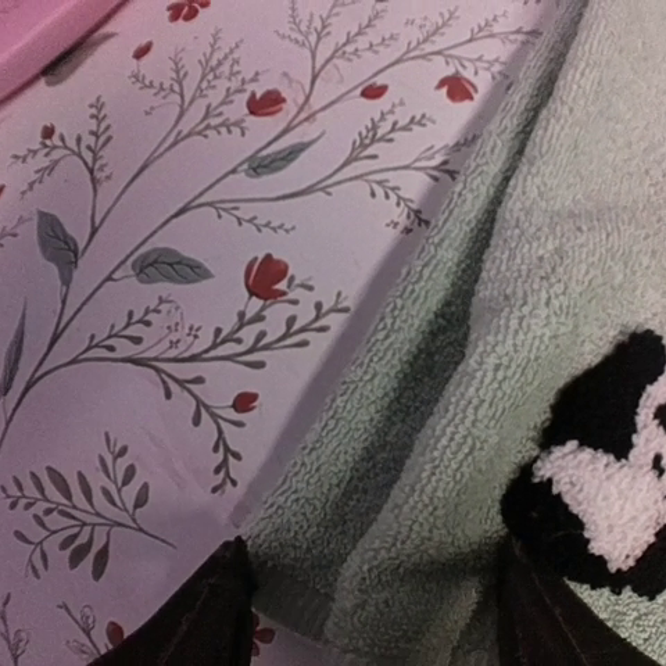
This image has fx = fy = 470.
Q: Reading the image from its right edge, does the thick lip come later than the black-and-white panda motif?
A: yes
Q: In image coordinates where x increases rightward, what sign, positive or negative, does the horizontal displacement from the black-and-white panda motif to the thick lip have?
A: negative
